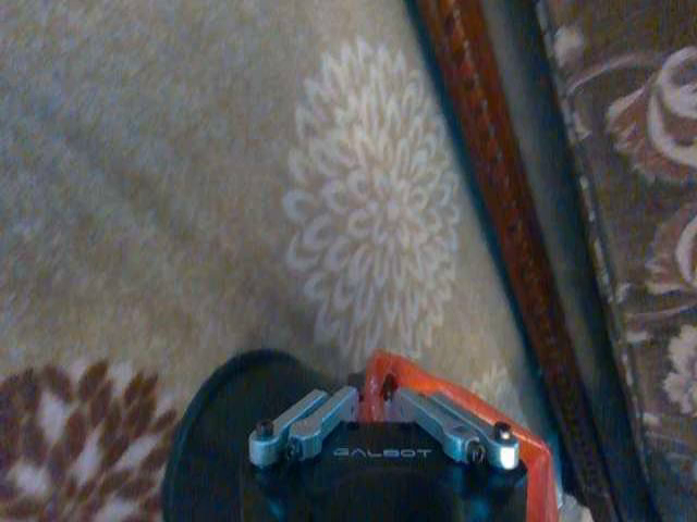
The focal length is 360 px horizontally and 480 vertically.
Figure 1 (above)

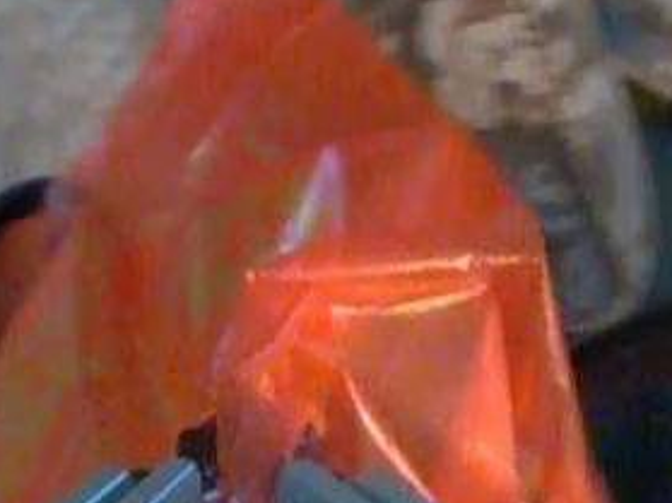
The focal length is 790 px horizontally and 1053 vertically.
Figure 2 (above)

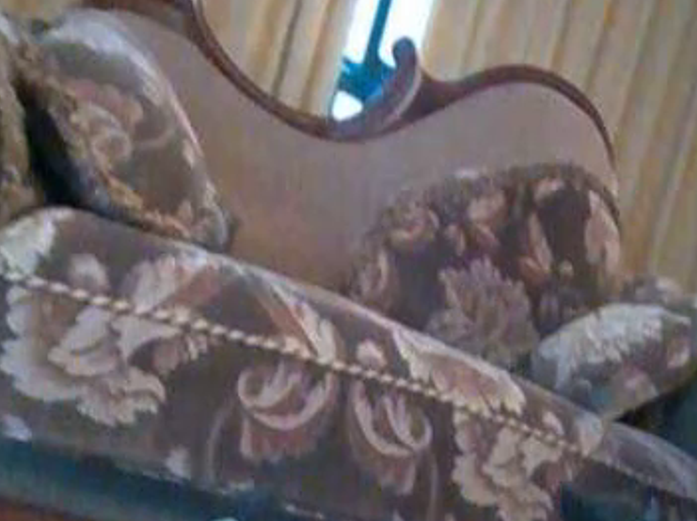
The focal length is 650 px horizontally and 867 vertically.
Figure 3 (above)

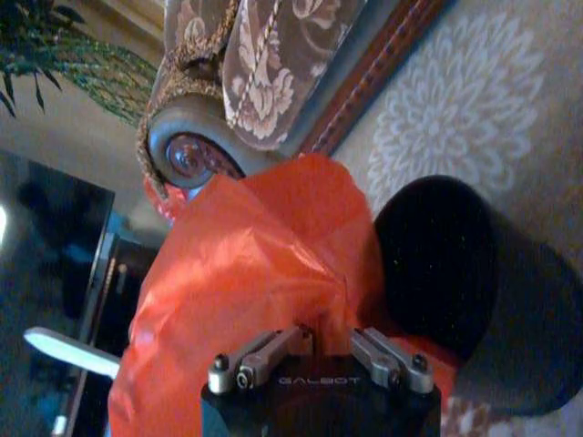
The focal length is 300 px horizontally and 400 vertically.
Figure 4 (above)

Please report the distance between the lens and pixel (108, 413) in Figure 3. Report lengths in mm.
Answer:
810mm
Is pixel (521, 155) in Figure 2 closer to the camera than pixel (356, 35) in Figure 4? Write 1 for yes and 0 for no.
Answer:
0
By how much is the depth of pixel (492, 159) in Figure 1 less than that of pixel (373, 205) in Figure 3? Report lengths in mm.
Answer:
1141mm
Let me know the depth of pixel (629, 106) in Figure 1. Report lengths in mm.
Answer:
422mm
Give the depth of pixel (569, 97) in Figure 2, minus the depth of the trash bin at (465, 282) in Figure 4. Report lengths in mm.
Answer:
509mm
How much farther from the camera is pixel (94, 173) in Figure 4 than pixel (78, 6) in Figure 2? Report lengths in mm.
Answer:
1193mm
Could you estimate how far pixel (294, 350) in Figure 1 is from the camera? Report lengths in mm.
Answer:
498mm
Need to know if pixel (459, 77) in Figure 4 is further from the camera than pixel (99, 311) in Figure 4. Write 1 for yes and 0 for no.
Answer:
0
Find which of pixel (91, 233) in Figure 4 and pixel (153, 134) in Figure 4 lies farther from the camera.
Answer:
pixel (91, 233) in Figure 4
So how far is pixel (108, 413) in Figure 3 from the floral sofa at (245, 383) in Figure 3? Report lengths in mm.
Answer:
168mm
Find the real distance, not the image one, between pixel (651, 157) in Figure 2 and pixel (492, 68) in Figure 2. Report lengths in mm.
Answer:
570mm
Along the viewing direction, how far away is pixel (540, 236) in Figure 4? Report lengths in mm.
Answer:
505mm
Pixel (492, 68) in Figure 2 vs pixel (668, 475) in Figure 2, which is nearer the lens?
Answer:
pixel (668, 475) in Figure 2
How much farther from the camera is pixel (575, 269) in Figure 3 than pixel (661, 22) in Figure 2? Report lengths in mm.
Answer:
407mm
